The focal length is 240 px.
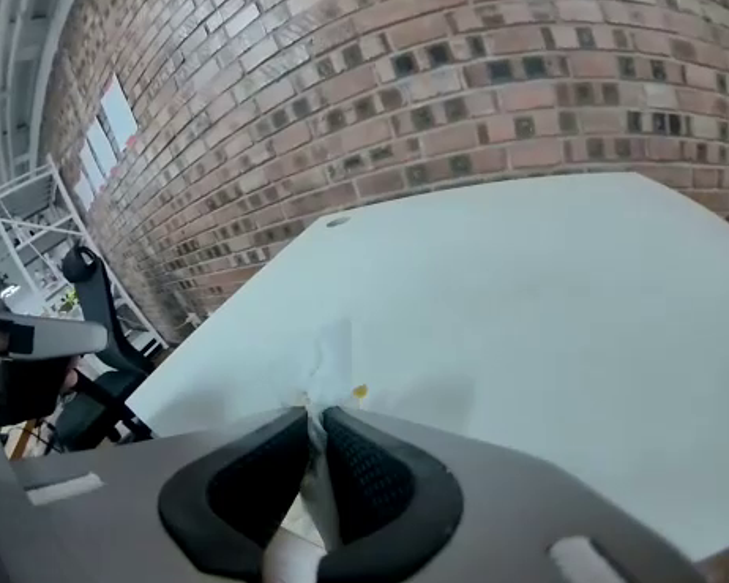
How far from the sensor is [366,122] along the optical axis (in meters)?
0.479

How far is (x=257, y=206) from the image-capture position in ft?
2.207

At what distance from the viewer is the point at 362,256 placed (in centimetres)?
33.9

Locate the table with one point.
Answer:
(564, 304)

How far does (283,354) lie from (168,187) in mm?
982

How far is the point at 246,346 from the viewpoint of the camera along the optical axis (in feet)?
0.739

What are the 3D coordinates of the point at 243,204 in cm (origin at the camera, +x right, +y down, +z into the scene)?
(-38.5, -28.9, 67.8)

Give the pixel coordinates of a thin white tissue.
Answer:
[325, 368]

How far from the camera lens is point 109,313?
25.12 inches

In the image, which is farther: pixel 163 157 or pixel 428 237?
pixel 163 157

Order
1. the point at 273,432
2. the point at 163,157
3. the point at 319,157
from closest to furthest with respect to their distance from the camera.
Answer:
the point at 273,432
the point at 319,157
the point at 163,157

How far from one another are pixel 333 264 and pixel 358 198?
1.063 feet

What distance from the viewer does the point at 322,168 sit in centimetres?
56.4

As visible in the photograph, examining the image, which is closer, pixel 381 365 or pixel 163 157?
pixel 381 365

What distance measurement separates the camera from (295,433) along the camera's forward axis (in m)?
0.089

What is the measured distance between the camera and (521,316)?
17.5 centimetres

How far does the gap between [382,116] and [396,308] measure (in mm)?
470

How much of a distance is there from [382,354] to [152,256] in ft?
4.786

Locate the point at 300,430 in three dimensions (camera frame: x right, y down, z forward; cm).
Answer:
(-2.6, 6.2, 9.3)
